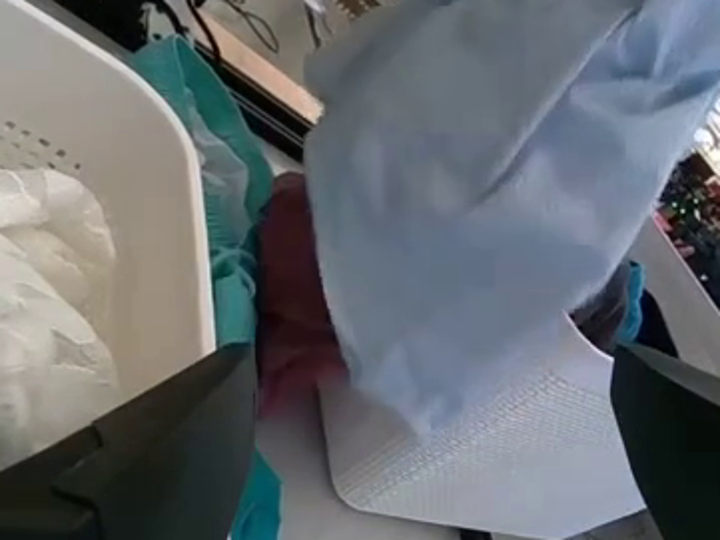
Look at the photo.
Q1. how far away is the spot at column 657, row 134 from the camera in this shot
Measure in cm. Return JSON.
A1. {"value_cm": 26.0}

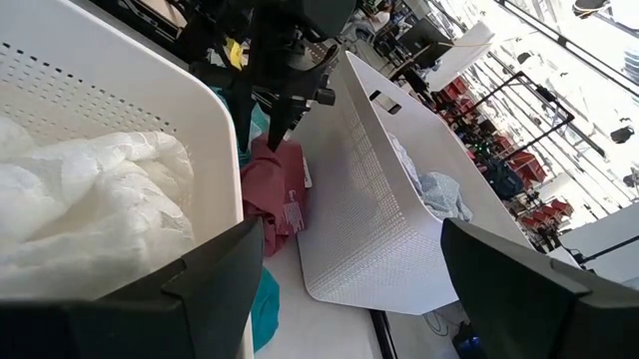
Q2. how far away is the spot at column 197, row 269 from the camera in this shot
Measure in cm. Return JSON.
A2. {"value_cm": 6.8}

